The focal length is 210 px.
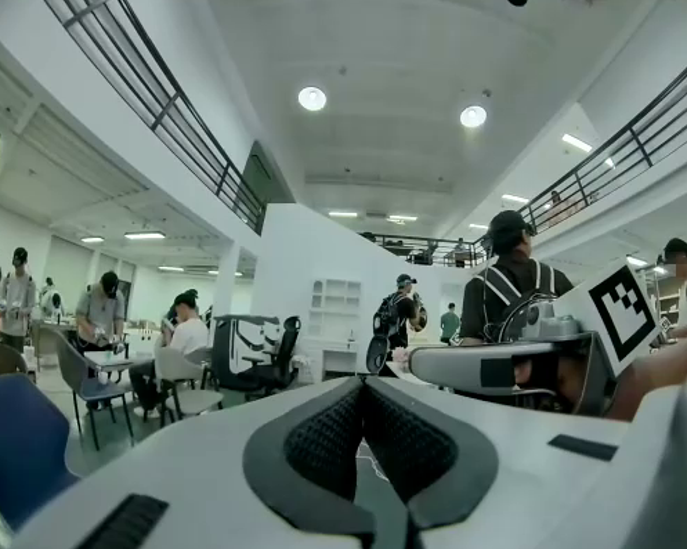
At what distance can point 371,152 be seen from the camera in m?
5.907

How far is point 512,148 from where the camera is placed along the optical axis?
161.19 inches

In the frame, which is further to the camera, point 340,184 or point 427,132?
point 340,184

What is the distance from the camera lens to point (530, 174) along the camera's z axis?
4.608 meters

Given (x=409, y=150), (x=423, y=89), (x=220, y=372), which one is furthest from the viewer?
(x=409, y=150)

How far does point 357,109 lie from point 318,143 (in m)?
1.643

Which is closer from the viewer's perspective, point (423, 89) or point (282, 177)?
point (423, 89)

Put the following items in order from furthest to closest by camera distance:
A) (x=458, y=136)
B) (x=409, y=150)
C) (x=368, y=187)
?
(x=368, y=187) > (x=409, y=150) > (x=458, y=136)

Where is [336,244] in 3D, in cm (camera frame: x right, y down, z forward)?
(-16.4, -70.8, 482.4)

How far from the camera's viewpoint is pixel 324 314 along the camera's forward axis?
4.363 meters

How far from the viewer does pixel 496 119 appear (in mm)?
3709

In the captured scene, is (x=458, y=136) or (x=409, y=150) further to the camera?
(x=409, y=150)

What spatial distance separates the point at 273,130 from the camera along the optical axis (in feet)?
15.195

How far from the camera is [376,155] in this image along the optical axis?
5.963m

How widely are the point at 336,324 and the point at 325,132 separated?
5.170m

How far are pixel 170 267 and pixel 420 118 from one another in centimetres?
959.9

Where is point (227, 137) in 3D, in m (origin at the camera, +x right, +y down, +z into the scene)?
(-2.385, -2.757, 3.567)

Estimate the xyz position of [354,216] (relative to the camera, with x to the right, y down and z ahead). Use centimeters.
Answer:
(49.3, -270.3, 949.0)

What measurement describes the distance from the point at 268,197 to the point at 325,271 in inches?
199.14

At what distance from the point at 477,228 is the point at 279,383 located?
383.33 inches

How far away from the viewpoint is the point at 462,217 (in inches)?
288.27

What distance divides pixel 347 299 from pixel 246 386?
8.311 feet

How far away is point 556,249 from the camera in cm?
291.3
